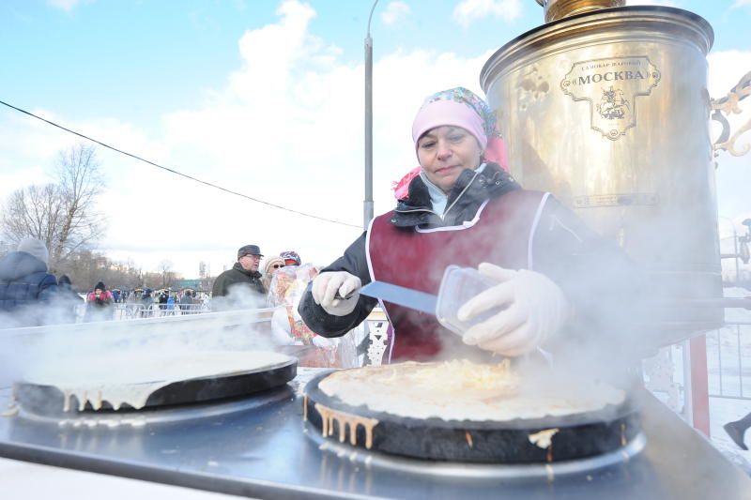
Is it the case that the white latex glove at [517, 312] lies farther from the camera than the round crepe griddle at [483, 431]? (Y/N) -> Y.
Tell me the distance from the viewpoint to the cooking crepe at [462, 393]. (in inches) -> Approx. 28 in.
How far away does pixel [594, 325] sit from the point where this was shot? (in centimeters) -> Approx. 89 cm.
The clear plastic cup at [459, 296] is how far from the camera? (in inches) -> Approx. 29 in.
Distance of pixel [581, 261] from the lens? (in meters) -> Approx. 1.04 m.
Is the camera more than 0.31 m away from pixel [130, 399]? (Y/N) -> Y.
